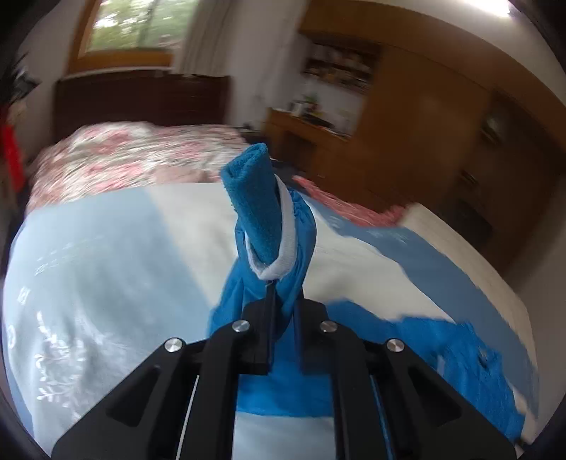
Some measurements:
Estimate the true distance between the surface at (200, 351) and the surface at (261, 319). (Unit: inches) No need to be exact.
Answer:
1
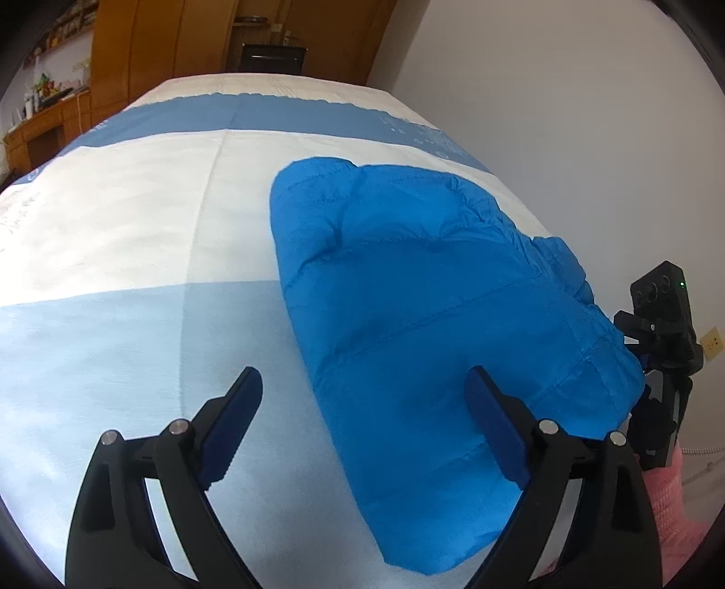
Estimate the true distance between the surface at (351, 127) and the surface at (158, 123). (Unit: inches) No need to be exact.
Answer:
14
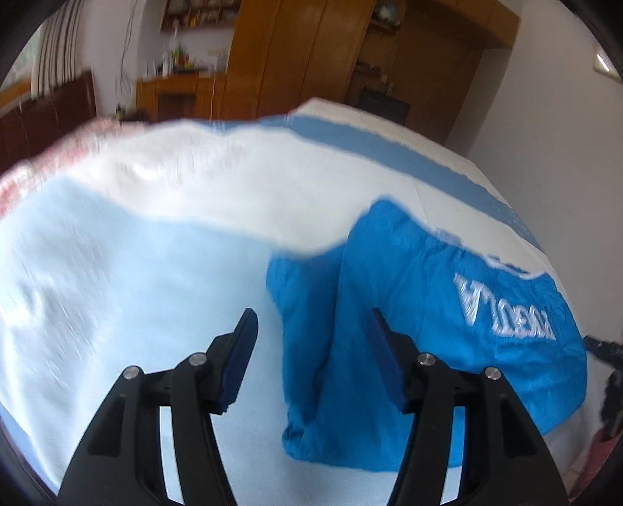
Estimate the true distance between the surface at (492, 236) and the surface at (260, 272). (Unit: inches) No need to be exact.
Answer:
20
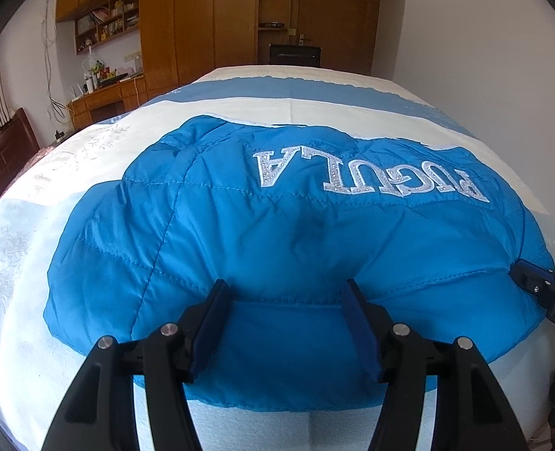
Estimate the true distance between the surface at (273, 35) and the surface at (129, 185). (Unit: inches) No need to be exact.
Answer:
89
